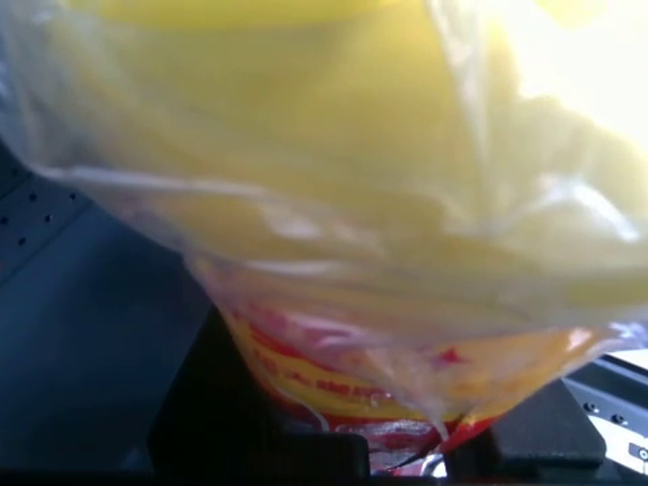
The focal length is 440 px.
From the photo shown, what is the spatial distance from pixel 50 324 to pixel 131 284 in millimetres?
56

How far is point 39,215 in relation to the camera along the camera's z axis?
322mm

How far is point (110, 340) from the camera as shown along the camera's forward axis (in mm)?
288

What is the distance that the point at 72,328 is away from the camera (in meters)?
0.29

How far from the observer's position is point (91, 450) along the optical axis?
0.814 ft

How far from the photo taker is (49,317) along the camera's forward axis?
29.5 cm

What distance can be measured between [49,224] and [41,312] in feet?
0.23

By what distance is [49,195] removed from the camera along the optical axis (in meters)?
0.32

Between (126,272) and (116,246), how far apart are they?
0.085 feet

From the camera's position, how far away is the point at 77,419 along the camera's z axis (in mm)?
257

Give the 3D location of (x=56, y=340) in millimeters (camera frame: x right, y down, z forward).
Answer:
(-174, 64, 285)

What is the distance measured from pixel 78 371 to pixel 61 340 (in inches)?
1.05

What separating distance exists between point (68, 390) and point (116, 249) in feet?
0.35

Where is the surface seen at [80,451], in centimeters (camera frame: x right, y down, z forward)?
(-13.7, 11.8, 24.7)

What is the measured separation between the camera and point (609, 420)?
0.33 metres

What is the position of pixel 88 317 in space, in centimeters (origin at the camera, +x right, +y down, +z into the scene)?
(-15.9, 5.1, 29.7)

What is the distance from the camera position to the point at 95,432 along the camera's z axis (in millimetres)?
254
